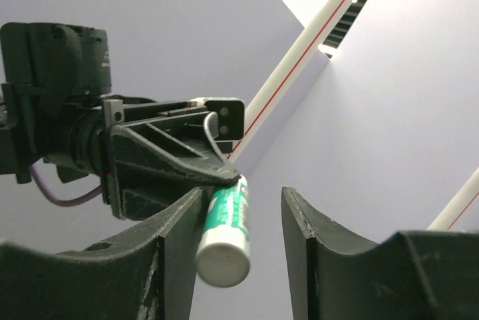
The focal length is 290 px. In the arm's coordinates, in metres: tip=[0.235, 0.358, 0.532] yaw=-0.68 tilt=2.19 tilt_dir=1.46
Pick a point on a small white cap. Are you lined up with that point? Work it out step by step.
Small white cap: pixel (223, 250)
Going straight down, the gripper lands at: (244, 194)
Gap right in the image ≈ 0.002 m
Gap up in the image ≈ -0.052 m
Image right, in the arm's axes = (cos(yaw), sin(yaw)) = (cos(-0.68), sin(-0.68)) = (0.778, -0.629)
Image up, in the arm's axes = (-sin(yaw), cos(yaw)) = (0.629, 0.778)
Move = gap right * image right + gap up * image up = 0.002 * (0.778, -0.629) + (-0.052) * (0.629, 0.778) = (-0.031, -0.042) m
Goal = tip + move = (0.235, 0.358) + (-0.031, -0.042) = (0.204, 0.316) m
Length of the move = sqrt((-0.031)^2 + (-0.042)^2) = 0.052 m
Lined up (within 0.02 m)? 0.052 >= 0.02, so no
